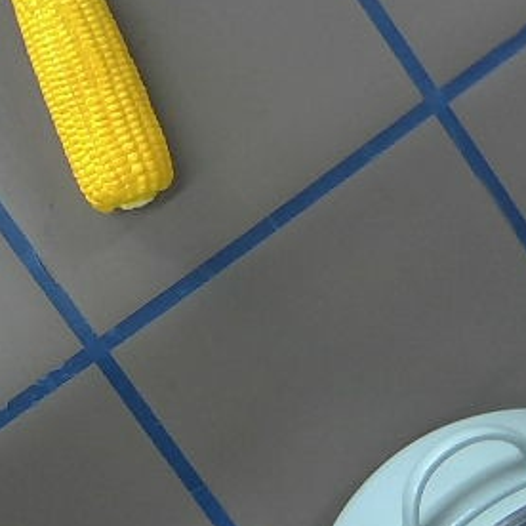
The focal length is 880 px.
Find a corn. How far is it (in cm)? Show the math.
Location: (94, 88)
Edge pixels: (29, 56), (114, 23)
Apparent size = √((114 − 29)² + (56 − 23)²) = 91 px
True size ≈ 4.6 cm
Distance = focal length × true size / apparent size = 880 × 4.6 / 91 = 44.5 cm
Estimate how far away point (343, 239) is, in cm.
49.6
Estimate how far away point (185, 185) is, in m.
0.488
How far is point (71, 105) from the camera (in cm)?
44.1
